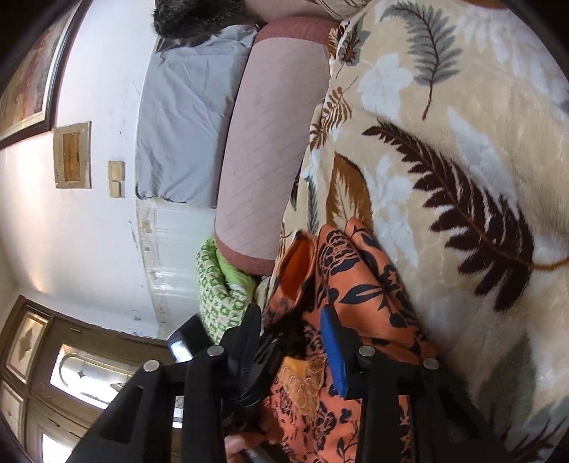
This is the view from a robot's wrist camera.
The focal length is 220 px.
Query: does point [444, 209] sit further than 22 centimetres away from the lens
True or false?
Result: False
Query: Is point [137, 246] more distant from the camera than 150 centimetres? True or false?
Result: False
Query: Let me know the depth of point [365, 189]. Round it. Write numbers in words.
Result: Twenty-three centimetres
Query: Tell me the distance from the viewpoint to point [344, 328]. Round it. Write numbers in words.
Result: Nine centimetres
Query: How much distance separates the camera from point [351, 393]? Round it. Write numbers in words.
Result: Six centimetres
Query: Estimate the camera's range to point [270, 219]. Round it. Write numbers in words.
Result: Fifty-nine centimetres
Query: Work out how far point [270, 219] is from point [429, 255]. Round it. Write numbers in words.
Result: Forty-nine centimetres
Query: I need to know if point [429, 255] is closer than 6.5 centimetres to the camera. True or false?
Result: False
